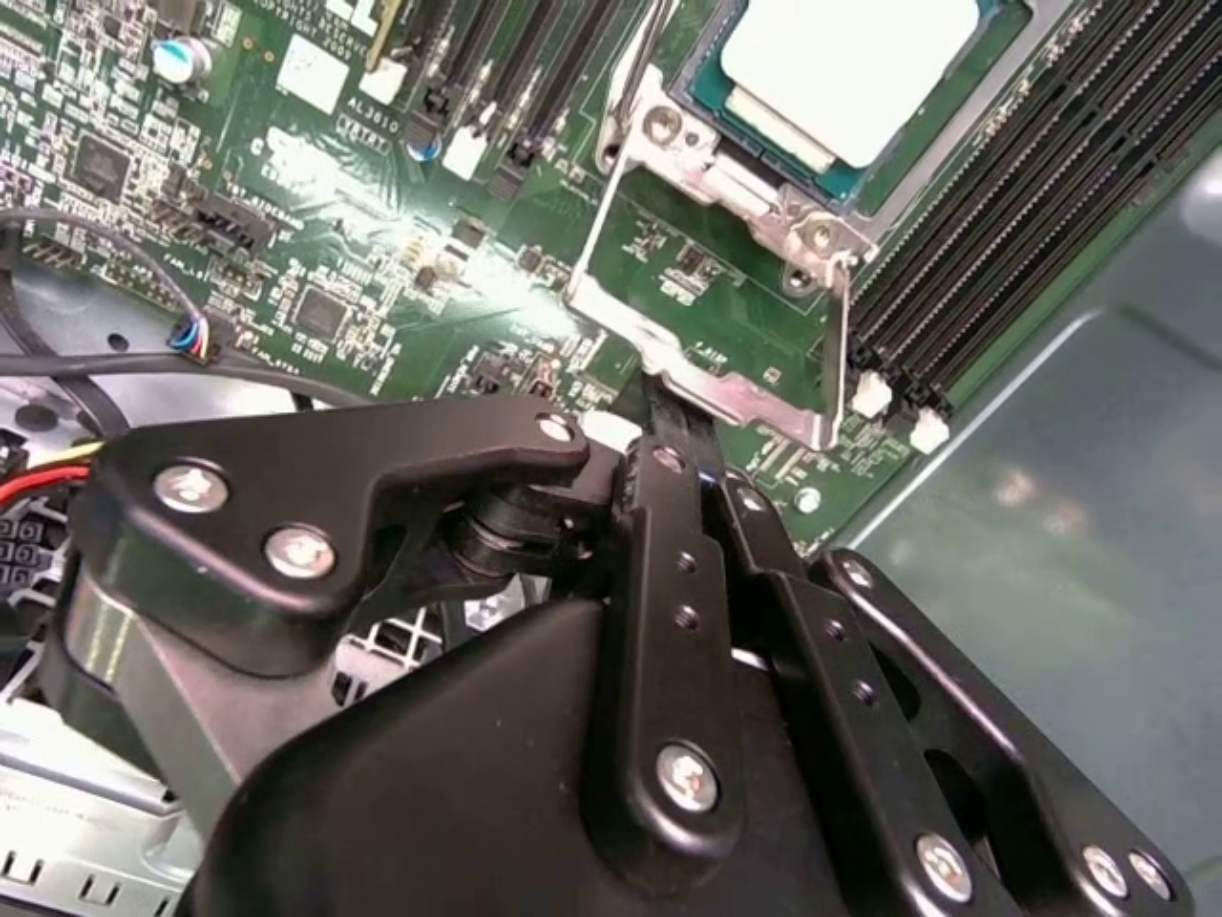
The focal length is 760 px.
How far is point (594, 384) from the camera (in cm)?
20.9
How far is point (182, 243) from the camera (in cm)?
18.7
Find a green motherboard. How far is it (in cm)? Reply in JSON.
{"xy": [388, 277], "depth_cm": 19.3}
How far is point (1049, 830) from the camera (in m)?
0.083
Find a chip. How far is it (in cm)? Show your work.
Position in the image: (100, 170)
Endpoints: (90, 189), (112, 147)
Size in the image = sqrt((112 - 90)^2 + (189 - 147)^2) = 47 px
Physical size: about 1.2 cm
Depth = focal length * physical size / size in the image = 760 * 1.2 / 47 = 19.4 cm
